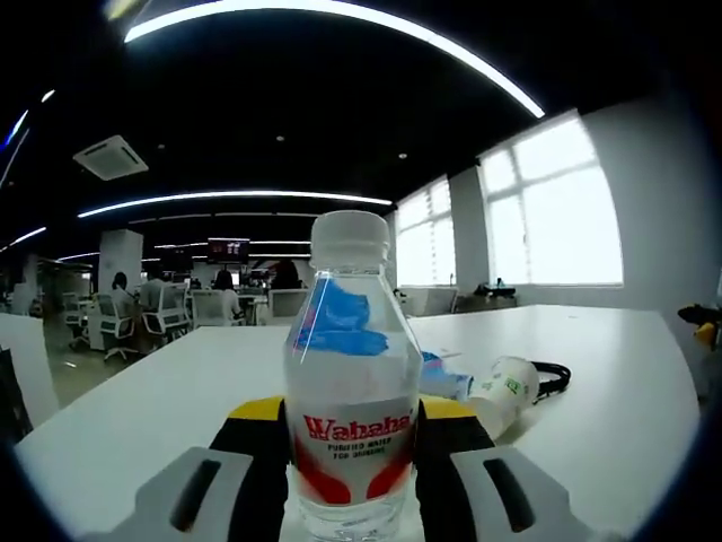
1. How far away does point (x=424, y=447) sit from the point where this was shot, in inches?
2.5 inches
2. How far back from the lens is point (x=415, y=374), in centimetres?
8.2 centimetres
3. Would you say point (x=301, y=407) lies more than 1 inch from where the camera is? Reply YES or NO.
YES
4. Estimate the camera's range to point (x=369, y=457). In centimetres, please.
7.0 centimetres
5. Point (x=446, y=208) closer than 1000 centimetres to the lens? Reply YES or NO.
YES
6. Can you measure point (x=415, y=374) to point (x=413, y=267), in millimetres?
5020 millimetres
